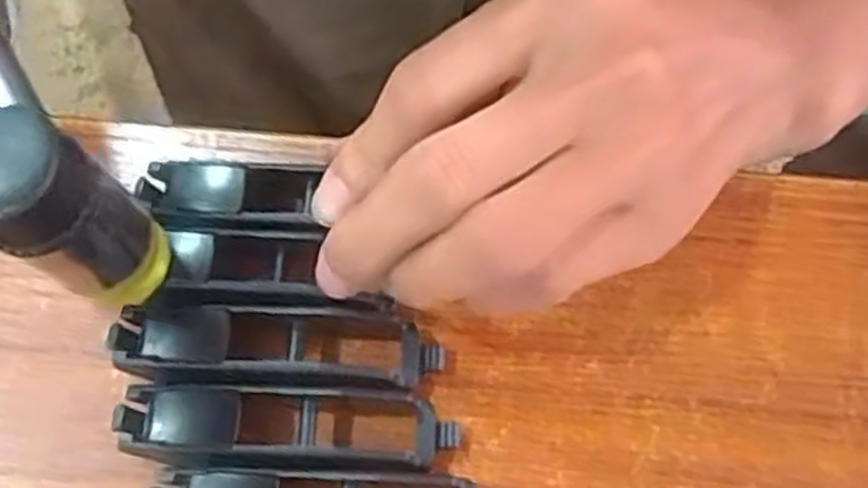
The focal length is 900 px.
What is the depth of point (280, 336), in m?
0.20
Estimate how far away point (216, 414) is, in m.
0.20
